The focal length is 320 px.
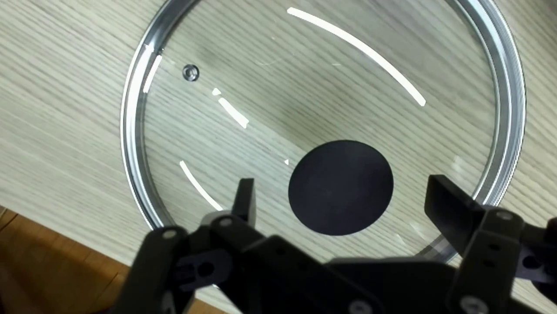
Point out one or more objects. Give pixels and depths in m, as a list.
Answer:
- round knob [341, 174]: 0.169 m

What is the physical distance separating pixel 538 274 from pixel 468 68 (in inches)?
6.30

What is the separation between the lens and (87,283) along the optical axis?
3.974ft

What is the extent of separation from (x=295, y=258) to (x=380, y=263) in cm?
2.8

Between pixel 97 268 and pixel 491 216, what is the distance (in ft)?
4.49

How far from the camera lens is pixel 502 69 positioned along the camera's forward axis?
0.743 ft

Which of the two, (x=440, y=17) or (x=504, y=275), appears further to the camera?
(x=440, y=17)

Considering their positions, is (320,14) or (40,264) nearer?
(320,14)

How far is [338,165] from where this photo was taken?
0.17 metres

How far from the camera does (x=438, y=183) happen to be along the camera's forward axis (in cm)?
14.9

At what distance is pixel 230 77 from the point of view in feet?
0.72

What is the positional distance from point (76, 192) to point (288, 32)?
0.20 m

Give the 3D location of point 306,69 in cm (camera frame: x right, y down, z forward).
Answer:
(1.8, -6.0, 22.0)

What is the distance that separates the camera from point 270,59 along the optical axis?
217 mm

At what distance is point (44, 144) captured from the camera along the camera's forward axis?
0.23 metres

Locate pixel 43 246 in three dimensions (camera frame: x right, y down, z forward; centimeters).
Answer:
(-85.2, 32.1, 114.7)

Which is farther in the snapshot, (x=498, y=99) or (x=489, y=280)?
(x=498, y=99)

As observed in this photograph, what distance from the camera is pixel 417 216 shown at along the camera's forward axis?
0.27 m
